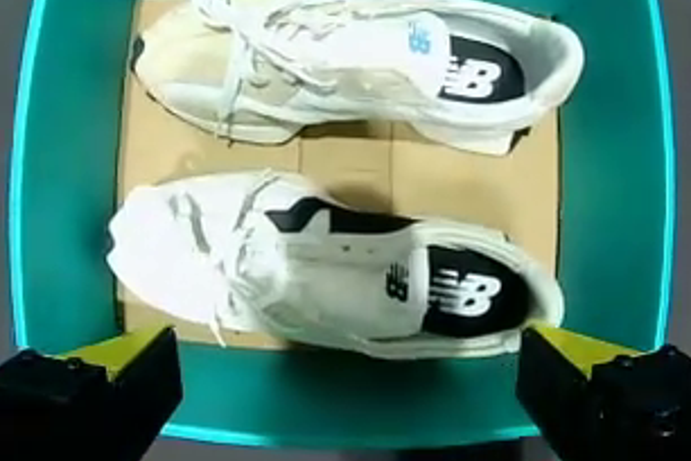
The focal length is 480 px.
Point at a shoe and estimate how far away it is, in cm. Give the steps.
Position in the image: (256, 251)
Opposite edges: (329, 346), (343, 206)
Apparent size = sqrt((343 - 329)^2 + (346 - 206)^2) = 141 px
Real size: about 8.1 cm
Depth = focal length * real size / apparent size = 480 * 8.1 / 141 = 27.6 cm
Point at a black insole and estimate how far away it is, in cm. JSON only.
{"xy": [482, 297], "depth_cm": 25.7}
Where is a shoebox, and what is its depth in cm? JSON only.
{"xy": [581, 188], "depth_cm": 33.3}
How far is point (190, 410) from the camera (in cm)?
22.1
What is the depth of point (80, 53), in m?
0.267
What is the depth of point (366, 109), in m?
0.275
